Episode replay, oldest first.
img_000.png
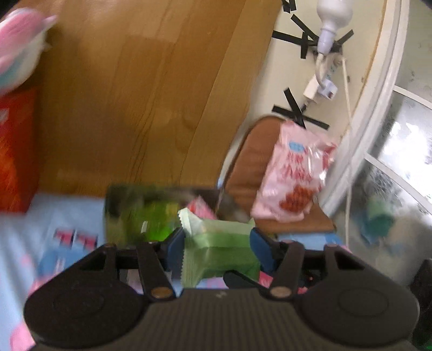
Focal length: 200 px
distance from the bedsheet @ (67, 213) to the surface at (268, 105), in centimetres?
45.1
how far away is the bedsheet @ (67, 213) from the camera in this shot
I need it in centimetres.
26.4
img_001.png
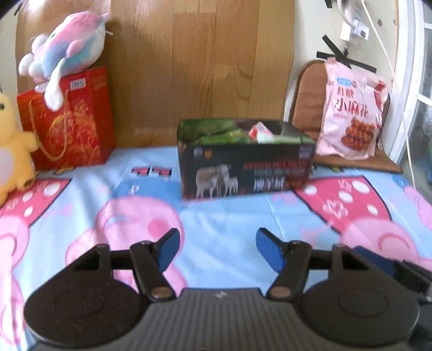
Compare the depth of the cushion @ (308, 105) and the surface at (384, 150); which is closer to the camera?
cushion @ (308, 105)
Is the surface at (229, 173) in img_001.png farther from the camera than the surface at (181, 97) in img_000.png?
No
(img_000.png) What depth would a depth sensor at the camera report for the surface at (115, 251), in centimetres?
8.3
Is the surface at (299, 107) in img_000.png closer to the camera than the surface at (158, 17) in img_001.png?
No
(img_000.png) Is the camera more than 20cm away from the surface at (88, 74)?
Yes
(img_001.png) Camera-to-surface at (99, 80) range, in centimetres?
29.7
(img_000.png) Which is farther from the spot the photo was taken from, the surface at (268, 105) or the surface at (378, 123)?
surface at (378, 123)
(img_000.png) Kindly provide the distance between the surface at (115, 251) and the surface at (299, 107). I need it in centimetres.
48.5
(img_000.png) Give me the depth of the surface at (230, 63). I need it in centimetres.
31.3
